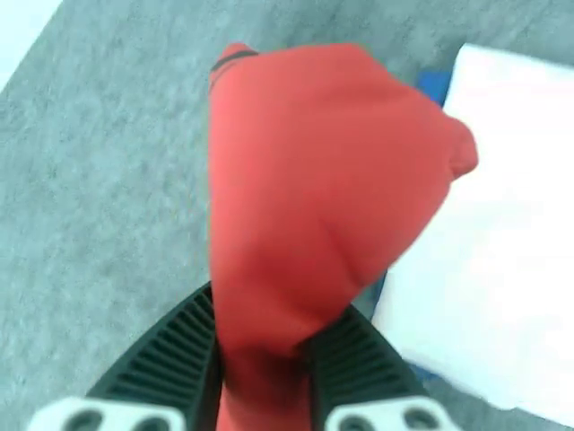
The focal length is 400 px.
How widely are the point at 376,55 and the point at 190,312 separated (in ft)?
0.707

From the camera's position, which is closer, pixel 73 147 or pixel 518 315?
pixel 518 315

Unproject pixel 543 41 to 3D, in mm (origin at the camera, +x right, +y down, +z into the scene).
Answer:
(144, -101, 236)

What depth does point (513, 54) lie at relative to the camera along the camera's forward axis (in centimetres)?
23.9

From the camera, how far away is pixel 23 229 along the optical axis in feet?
1.069

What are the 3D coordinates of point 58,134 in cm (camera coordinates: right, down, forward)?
(-19.0, -6.5, 32.6)

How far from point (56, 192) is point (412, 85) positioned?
0.909 feet

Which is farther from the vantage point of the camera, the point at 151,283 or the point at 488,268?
the point at 151,283

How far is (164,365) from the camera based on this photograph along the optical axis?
0.089 m

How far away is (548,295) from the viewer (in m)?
0.210

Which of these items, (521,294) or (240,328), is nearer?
(240,328)

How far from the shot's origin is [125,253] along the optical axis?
0.979 ft

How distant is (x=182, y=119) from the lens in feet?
0.969

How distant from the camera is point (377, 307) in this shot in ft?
0.766

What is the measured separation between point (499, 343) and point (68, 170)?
12.65 inches

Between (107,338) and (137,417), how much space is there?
0.832 feet

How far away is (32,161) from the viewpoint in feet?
1.084

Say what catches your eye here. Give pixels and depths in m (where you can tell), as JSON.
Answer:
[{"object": "bunched red shirt", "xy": [314, 180]}, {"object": "folded white shirt", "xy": [493, 233], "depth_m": 0.219}]
